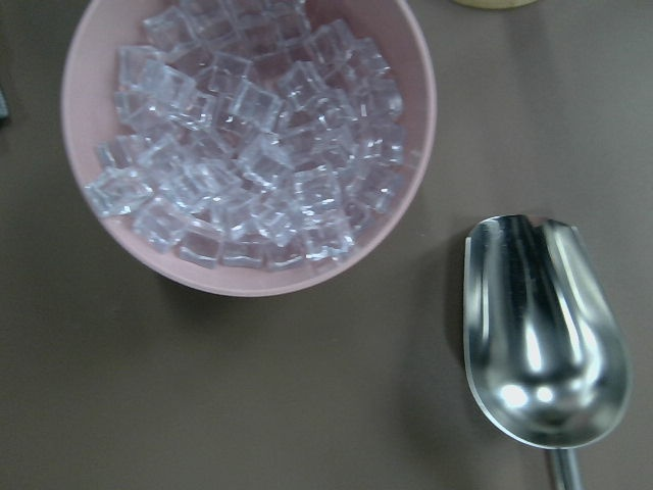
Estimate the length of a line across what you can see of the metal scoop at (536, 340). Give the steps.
Physical span ≈ 15.2 cm
Opposite edges: (486, 220), (581, 445)
Span in the image = sqrt((581 - 486)^2 + (445 - 220)^2) = 244 px
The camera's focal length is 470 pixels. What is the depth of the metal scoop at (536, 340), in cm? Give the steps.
Distance from the camera = focal length * physical span / span in the image = 470 * 15.2 / 244 = 29.3 cm
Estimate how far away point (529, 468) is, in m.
0.340
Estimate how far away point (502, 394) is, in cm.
30.9
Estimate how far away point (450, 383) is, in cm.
34.0
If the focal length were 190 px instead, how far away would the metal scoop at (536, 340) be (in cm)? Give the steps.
Distance from the camera = focal length * physical span / span in the image = 190 * 15.2 / 244 = 11.8 cm
